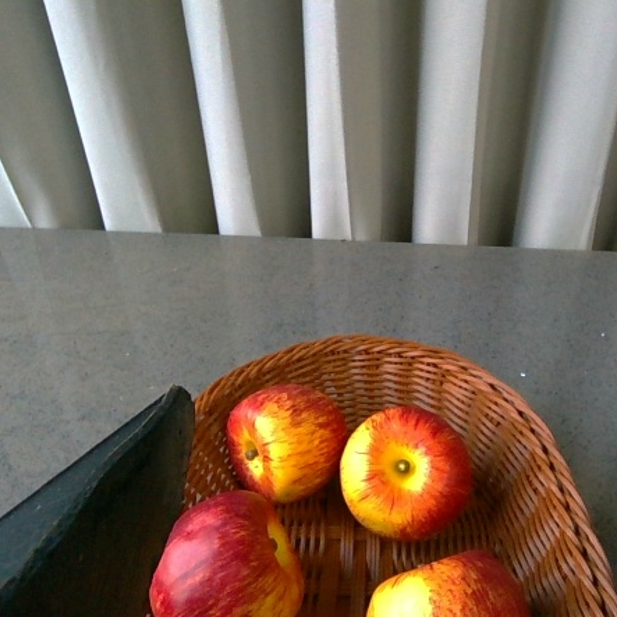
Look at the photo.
(1) How far left or right of the fingertips is the apple basket at column 525, row 516?
A: right 8.1 centimetres
B: left 8.1 centimetres
Solution: A
(2) in the cam frame, jaws up or down toward the apple basket at column 525, row 516
A: down
B: up
Solution: A
(3) How far to go forward till I'm level with the apple basket at column 525, row 516?
A: 7.4 centimetres
B: 12.5 centimetres
Solution: B
